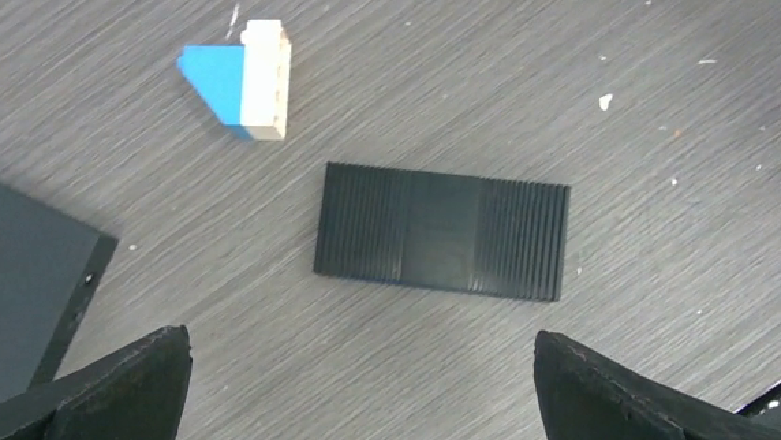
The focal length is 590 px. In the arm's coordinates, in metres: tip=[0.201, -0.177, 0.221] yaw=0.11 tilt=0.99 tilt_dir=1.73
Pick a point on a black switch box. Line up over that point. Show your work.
Black switch box: pixel (2, 286)
Where the gripper would land: (391, 337)
Gap right in the image: about -0.233 m
Gap up in the image: about 0.031 m
Image right, in the arm's axes = (cos(yaw), sin(yaw)) = (cos(0.11), sin(0.11)) = (0.994, 0.110)
Image up, in the arm's axes = (-sin(yaw), cos(yaw)) = (-0.110, 0.994)
Move = gap right * image right + gap up * image up = -0.233 * (0.994, 0.110) + 0.031 * (-0.110, 0.994) = (-0.235, 0.005) m
Target = tip + move = (0.201, -0.177) + (-0.235, 0.005) = (-0.034, -0.172) m
Length of the move = sqrt((-0.235)^2 + 0.005^2) = 0.235 m
Already lined up (within 0.02 m)? 0.235 >= 0.02, so no
